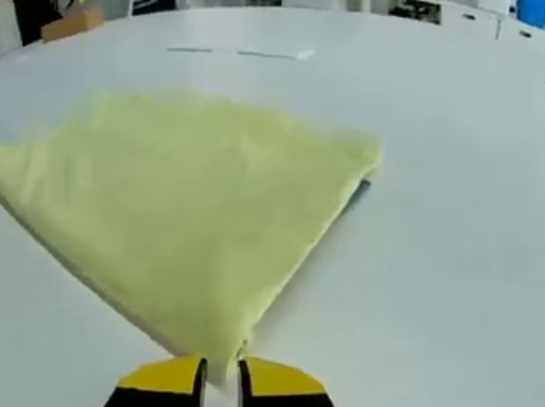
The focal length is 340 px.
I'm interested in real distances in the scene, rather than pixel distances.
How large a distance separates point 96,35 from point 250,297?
119.6 centimetres

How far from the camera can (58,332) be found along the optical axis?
0.474 feet

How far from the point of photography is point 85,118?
347 mm

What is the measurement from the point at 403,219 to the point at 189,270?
136 mm

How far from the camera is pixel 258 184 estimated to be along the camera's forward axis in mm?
230

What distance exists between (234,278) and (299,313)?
0.038m

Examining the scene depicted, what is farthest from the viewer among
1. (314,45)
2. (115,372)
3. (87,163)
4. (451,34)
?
(451,34)

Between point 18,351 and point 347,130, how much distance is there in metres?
0.302

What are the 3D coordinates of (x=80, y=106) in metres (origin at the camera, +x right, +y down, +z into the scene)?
(-0.260, -0.136, 0.399)

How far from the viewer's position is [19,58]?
95.4 centimetres

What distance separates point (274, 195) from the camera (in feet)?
0.719

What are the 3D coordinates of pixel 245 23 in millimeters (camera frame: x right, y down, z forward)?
(-54, -459, 776)

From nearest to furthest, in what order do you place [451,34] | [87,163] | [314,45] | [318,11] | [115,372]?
1. [115,372]
2. [87,163]
3. [314,45]
4. [451,34]
5. [318,11]

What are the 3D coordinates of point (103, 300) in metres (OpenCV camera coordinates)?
(-0.090, 0.054, 0.163)

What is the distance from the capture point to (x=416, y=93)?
0.371m

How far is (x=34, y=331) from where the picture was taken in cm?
14.3

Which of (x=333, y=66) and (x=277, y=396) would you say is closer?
(x=277, y=396)

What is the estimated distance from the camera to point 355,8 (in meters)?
2.345

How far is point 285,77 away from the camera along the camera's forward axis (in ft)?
1.361

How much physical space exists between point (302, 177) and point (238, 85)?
22.1cm

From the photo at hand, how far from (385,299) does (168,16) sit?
1236 millimetres

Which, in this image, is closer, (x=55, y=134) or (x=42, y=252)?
(x=42, y=252)

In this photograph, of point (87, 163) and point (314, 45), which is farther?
point (314, 45)
